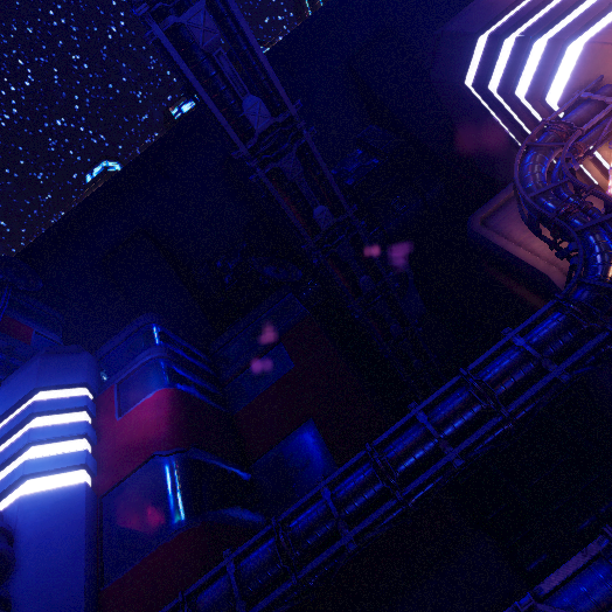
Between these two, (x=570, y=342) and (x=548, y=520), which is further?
(x=548, y=520)

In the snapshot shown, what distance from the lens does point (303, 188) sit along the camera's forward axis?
1496 centimetres

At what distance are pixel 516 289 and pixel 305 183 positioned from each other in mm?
21367

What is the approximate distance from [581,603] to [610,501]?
20794 mm

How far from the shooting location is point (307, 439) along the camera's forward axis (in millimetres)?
28596

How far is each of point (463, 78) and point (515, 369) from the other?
2552 centimetres

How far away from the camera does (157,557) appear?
66.3ft

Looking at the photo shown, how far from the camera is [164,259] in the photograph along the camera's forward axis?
59526 mm

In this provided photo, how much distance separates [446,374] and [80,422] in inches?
1304

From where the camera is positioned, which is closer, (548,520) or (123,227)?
(548,520)

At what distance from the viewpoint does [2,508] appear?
2434cm

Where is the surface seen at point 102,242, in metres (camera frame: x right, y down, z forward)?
(-31.44, -9.98, 59.57)

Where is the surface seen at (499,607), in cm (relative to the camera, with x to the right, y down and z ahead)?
(927, 1439, 1763)

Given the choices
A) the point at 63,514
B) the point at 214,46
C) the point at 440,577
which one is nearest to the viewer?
the point at 214,46

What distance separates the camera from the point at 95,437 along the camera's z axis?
28.1 metres

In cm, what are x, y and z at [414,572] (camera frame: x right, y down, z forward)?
(603, 1475, 2067)

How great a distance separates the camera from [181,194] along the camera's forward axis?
59746 millimetres

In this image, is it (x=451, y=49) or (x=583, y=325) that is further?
(x=451, y=49)

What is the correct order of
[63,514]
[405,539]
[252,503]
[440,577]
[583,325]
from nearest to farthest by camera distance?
[583,325], [440,577], [405,539], [63,514], [252,503]

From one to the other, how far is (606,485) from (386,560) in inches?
603

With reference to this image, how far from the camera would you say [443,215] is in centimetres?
5929

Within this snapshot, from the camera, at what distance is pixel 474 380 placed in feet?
48.9

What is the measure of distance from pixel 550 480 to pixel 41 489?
3532 centimetres
